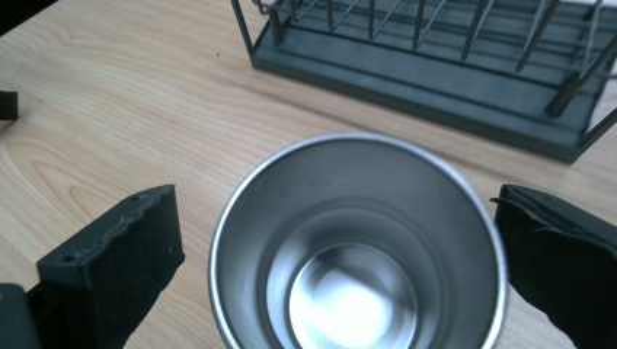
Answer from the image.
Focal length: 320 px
Depth to the cup at pixel (357, 246), please.
a) 71 mm
b) 126 mm
Answer: b)
Depth to point (412, 82), please.
a) 59 mm
b) 383 mm
c) 206 mm
d) 110 mm
Answer: c)
Depth to point (176, 128), please.
a) 478 mm
b) 238 mm
Answer: b)
Depth to point (380, 16), please.
a) 55 mm
b) 111 mm
c) 451 mm
d) 224 mm
Answer: d)
